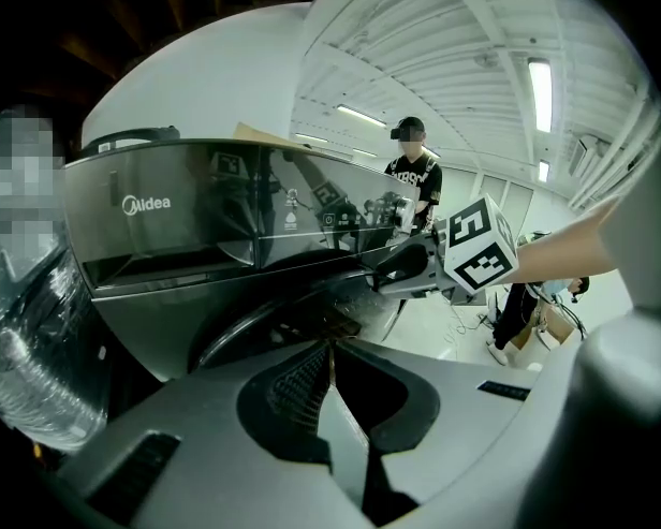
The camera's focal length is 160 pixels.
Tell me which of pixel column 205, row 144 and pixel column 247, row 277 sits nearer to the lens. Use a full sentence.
Of pixel column 205, row 144 and pixel column 247, row 277, the shallower in depth is pixel column 205, row 144.
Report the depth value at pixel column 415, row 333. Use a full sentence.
Seen from the camera, pixel column 415, row 333 lies at a depth of 1.37 metres.
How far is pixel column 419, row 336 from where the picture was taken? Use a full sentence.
Relative to the camera, pixel column 419, row 336 sits at a depth of 1.34 metres.
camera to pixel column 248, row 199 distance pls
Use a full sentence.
Pixel column 248, row 199 appears at a camera distance of 0.13 metres.
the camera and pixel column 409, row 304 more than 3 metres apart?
no
